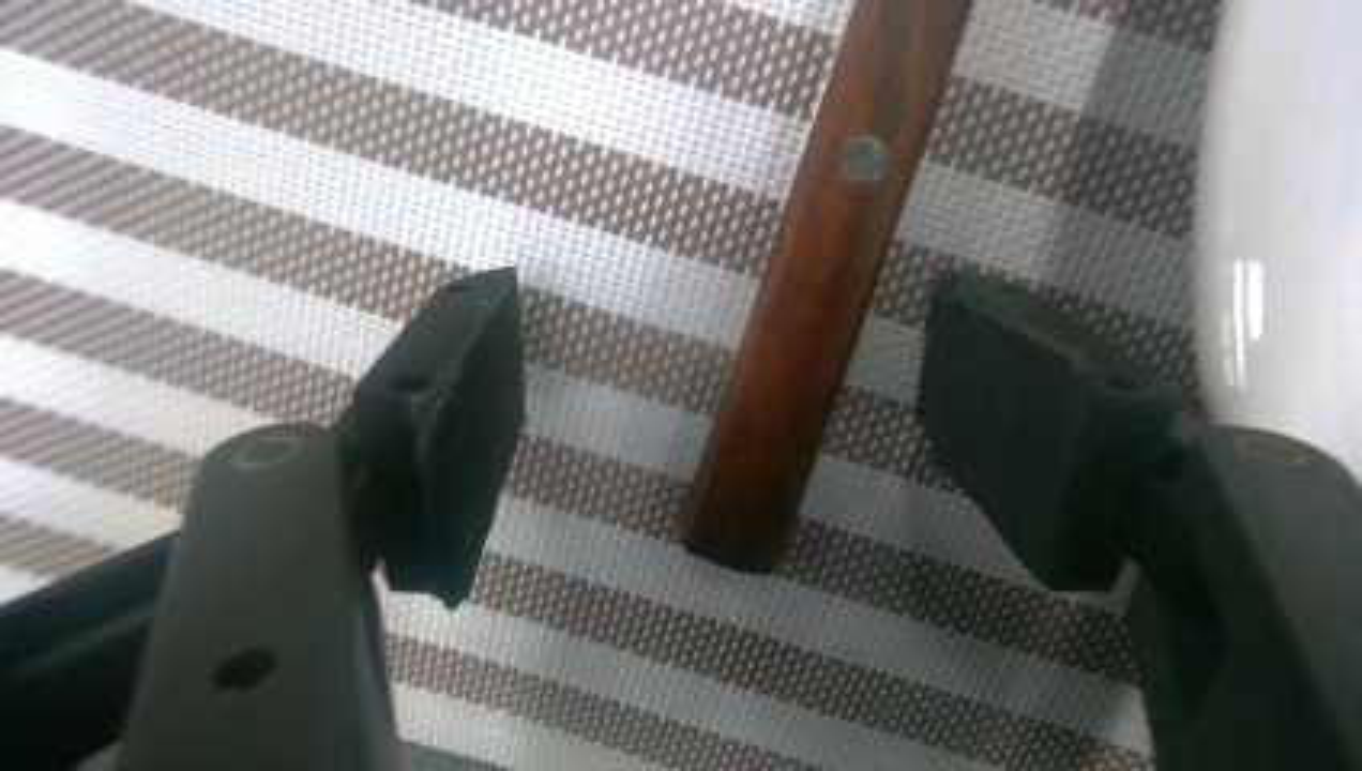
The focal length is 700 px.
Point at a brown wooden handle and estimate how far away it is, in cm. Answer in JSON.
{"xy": [814, 303], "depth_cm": 9.1}
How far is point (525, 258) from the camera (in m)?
0.103
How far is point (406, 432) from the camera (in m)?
0.063
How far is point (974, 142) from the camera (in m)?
0.094
